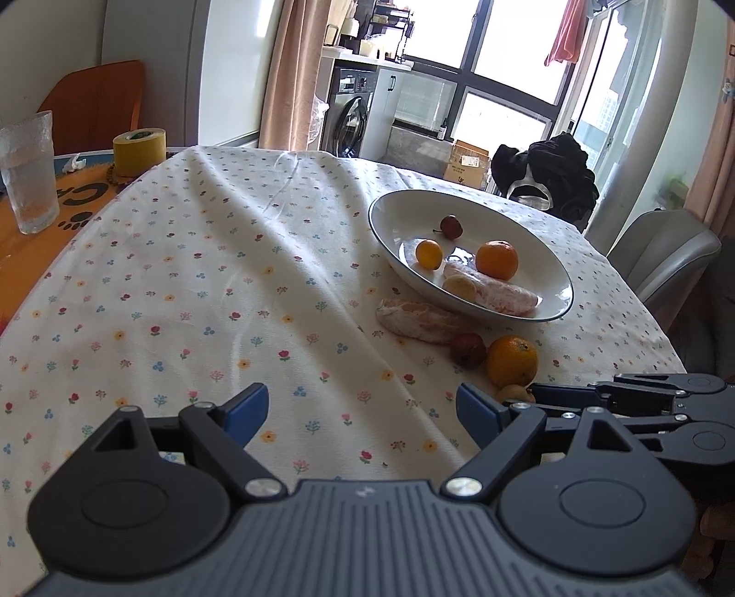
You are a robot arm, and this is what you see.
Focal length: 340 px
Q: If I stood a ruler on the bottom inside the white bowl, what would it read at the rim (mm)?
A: 32
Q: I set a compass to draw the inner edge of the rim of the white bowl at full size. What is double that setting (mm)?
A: 194
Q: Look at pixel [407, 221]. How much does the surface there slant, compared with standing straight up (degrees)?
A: 52
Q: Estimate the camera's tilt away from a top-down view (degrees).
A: 50
